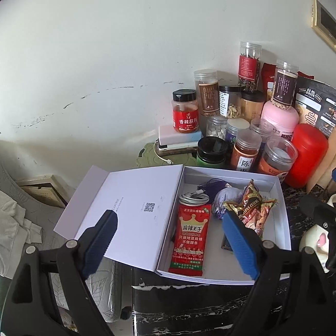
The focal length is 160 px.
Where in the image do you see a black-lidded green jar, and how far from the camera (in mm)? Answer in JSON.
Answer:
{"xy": [212, 152], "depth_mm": 347}

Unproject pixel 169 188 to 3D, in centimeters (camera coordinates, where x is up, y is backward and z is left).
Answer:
(-4.0, -31.2, -0.3)

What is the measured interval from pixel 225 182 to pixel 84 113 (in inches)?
17.59

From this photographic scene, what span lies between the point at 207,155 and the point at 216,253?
211 mm

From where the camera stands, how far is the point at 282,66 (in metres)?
0.236

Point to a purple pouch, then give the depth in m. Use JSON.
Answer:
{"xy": [221, 200], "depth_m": 0.299}

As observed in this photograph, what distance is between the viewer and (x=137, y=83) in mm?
381

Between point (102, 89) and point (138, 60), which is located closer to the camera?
point (138, 60)

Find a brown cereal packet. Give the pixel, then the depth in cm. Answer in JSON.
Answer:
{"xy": [253, 209], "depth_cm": 22.7}

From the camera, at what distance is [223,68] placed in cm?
35.4

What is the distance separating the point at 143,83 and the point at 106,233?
0.400 m

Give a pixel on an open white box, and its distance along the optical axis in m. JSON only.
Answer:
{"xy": [283, 204], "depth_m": 0.255}

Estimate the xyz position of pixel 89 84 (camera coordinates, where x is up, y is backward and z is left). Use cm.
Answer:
(23.4, -36.4, 22.3)

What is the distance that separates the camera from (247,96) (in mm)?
347

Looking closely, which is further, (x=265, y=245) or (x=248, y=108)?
(x=248, y=108)

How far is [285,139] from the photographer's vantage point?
311 mm

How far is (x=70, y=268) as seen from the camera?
0.166ft

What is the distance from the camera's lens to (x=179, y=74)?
1.211 feet

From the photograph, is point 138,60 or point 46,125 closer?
point 138,60

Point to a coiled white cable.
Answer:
(193, 199)

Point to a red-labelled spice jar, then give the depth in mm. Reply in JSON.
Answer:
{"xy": [185, 114], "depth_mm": 385}

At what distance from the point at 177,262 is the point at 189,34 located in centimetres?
50.5

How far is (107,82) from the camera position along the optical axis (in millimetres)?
368
